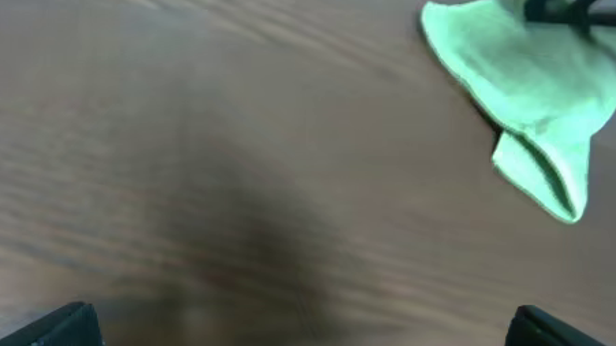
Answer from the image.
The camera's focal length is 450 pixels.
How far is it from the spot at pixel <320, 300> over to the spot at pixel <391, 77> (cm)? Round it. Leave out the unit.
18
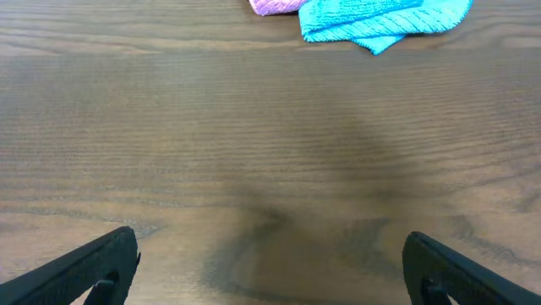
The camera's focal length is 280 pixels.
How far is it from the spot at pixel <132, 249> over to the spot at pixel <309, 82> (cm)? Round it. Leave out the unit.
21
